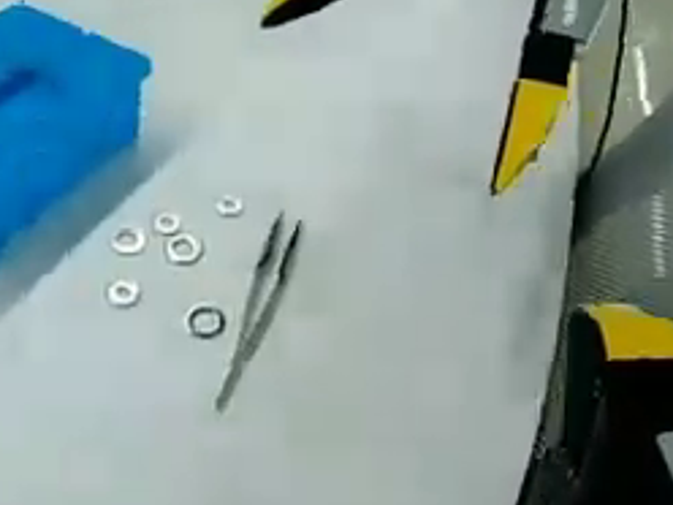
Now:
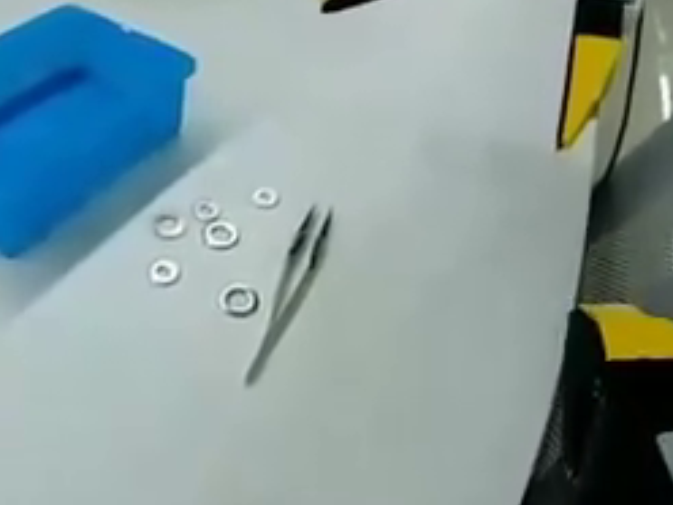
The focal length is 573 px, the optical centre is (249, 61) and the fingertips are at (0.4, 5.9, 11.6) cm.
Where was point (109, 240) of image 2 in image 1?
[67, 258]
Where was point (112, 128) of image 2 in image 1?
[66, 137]
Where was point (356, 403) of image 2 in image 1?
[328, 424]
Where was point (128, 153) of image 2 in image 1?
[83, 163]
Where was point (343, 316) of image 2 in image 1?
[314, 333]
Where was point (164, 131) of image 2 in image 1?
[120, 138]
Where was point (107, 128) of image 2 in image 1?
[60, 137]
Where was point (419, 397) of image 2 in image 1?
[392, 416]
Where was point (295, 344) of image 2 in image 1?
[265, 365]
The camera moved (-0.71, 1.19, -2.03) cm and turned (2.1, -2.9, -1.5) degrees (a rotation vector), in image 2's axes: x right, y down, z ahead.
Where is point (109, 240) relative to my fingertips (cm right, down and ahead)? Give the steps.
Same point in image 1: (67, 258)
Lens distortion: too large to triangulate
Estimated depth ≈ 29.0 cm
Right of the camera ≈ -7.5 cm
Down from the camera ≈ 9.6 cm
From the fingertips = (right, down, depth) - fingertips = (-7.5, 9.6, 29.0) - (0.4, 5.9, 11.6) = (-7.9, 3.7, 17.4) cm
Between the fingers? no
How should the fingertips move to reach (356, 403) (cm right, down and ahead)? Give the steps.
Same point in image 1: (328, 424)
Lens distortion: too large to triangulate
Estimated depth ≈ 21.9 cm
Right of the camera ≈ 4.8 cm
Down from the camera ≈ 15.2 cm
From the fingertips = (right, down, depth) - fingertips = (4.8, 15.2, 21.9) - (0.4, 5.9, 11.6) = (4.4, 9.3, 10.3) cm
Between the fingers? no
